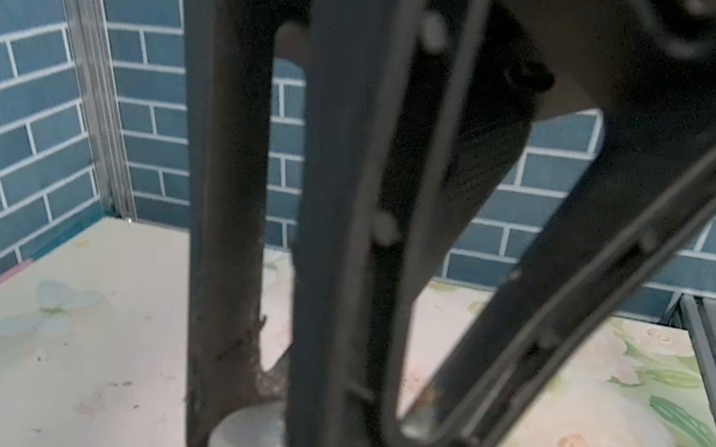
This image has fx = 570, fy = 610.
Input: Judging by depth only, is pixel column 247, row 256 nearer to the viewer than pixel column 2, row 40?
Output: yes
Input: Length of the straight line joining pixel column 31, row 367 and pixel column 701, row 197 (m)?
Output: 0.541m
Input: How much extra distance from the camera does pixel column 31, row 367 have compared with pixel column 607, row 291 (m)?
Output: 0.406m
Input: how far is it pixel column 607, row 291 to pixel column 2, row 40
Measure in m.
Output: 0.719m
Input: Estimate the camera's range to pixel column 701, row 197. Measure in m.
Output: 0.073m
